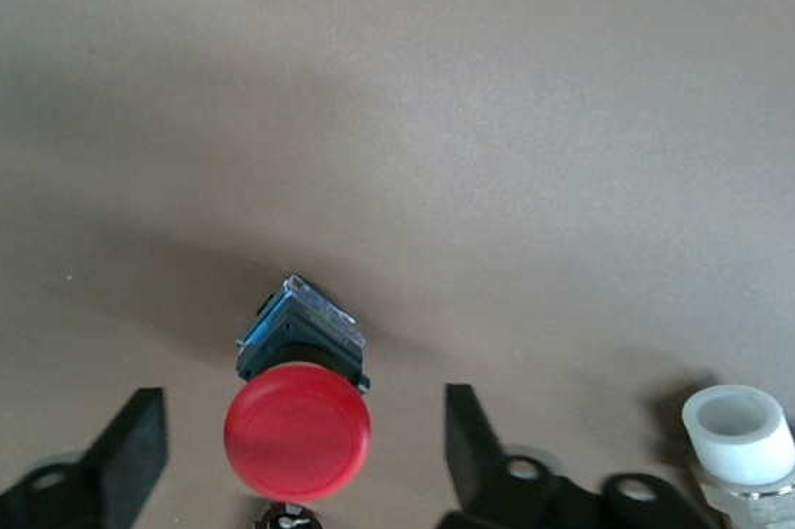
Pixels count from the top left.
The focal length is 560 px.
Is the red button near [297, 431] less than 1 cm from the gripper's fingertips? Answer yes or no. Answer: No.
